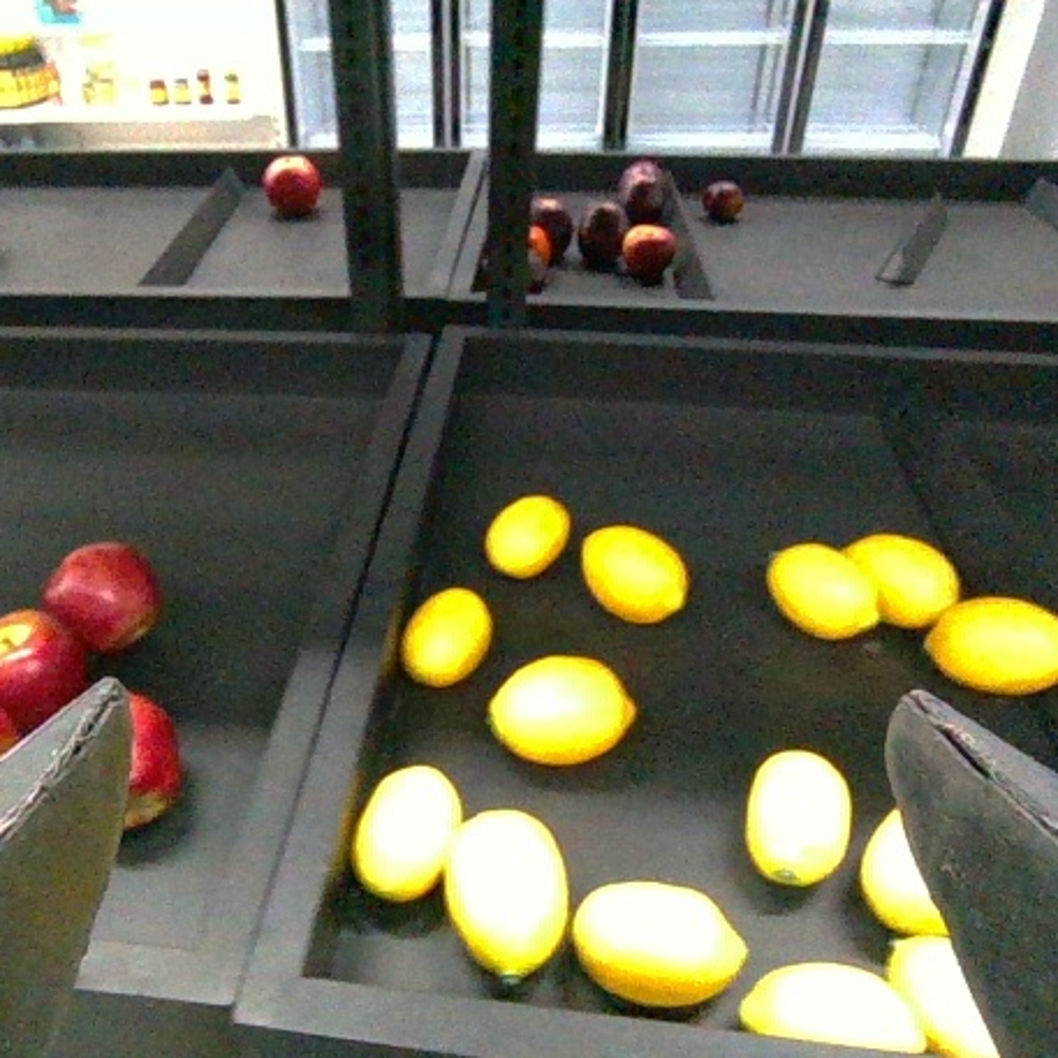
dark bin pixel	390,529
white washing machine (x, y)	not visible
